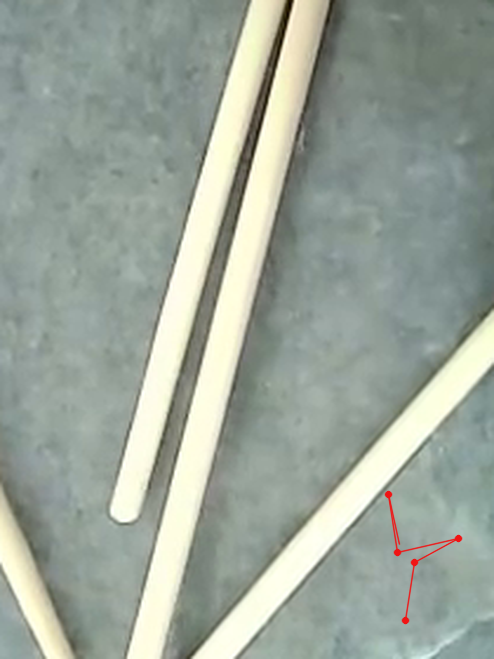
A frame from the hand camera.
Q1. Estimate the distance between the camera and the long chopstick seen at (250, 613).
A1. 18.1 centimeters.

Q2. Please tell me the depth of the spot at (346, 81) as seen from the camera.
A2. 17.1 centimeters.

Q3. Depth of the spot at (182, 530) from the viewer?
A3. 18.7 centimeters.

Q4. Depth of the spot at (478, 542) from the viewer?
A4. 16.4 centimeters.

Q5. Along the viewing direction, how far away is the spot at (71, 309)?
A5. 19.8 centimeters.

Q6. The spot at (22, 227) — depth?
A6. 20.2 centimeters.

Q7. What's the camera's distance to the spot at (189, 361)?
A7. 18.8 centimeters.

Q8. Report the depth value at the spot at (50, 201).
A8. 19.9 centimeters.

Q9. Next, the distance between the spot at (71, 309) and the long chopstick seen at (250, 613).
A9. 6.3 centimeters.

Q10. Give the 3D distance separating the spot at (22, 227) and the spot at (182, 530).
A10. 6.4 centimeters.

